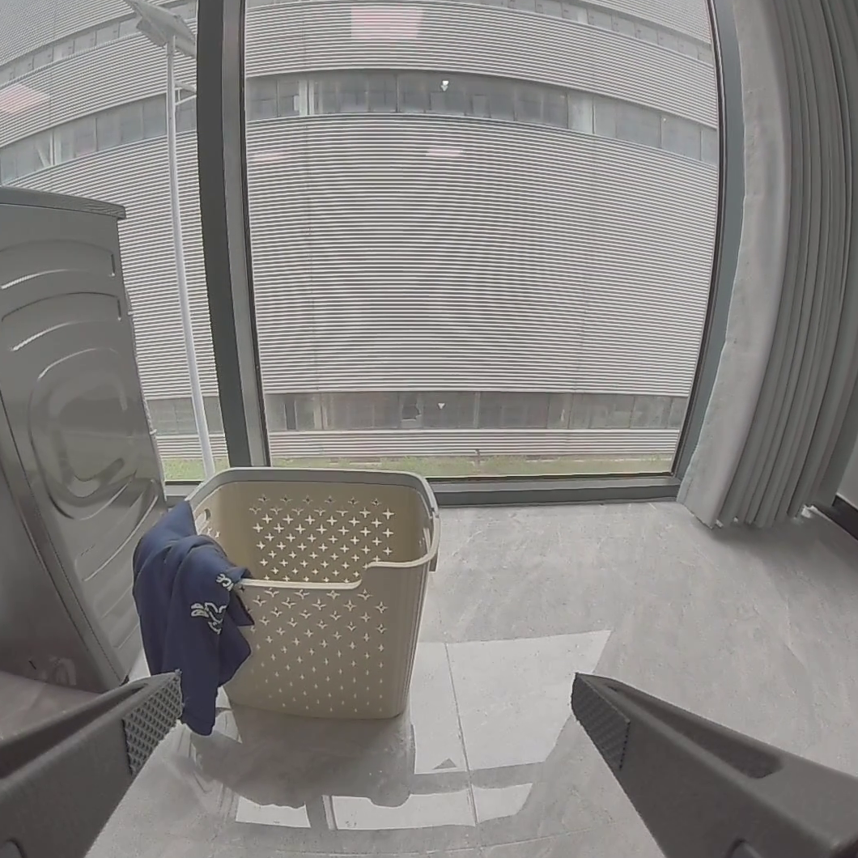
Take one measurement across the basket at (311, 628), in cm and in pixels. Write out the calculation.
Actual size ≈ 41.5 cm
Edges: (310, 716), (314, 469)
Apparent size = √((314 − 310)² + (716 − 469)²) = 247 px
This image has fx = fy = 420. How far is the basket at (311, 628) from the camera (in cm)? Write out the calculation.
Depth = focal length × actual size / apparent size = 420 × 41.5 / 247 = 70.6 cm
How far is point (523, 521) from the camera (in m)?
1.188
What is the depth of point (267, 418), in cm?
123.5
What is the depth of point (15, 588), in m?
0.522
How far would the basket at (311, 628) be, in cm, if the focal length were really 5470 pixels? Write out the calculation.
Depth = focal length × actual size / apparent size = 5470 × 41.5 / 247 = 919.0 cm
